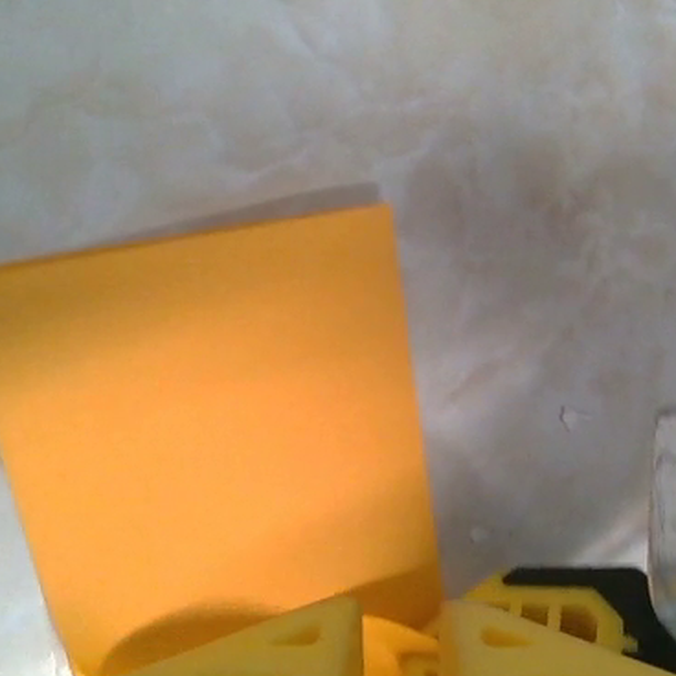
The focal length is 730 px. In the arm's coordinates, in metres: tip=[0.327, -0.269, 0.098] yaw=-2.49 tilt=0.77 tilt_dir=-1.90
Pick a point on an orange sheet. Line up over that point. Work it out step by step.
Orange sheet: at (201, 397)
Spot straight below the gripper: (161, 509)
Offset right in the picture ≈ 0.010 m
Offset up in the picture ≈ 0.024 m
Picture right, in the arm's axes = (cos(yaw), sin(yaw)) = (cos(-2.49), sin(-2.49)) = (-0.795, -0.606)
Picture up, in the arm's axes = (-sin(yaw), cos(yaw)) = (0.606, -0.795)
Move = offset right · picture right + offset up · picture up = 0.010 · (-0.795, -0.606) + 0.024 · (0.606, -0.795) = (0.007, -0.025) m
Target = tip + move = (0.327, -0.269) + (0.007, -0.025) = (0.334, -0.294) m
Distance to move = √(0.007² + (-0.025)²) = 0.026 m
Lined up before moving (within 0.02 m)? 0.026 ≥ 0.02, so no
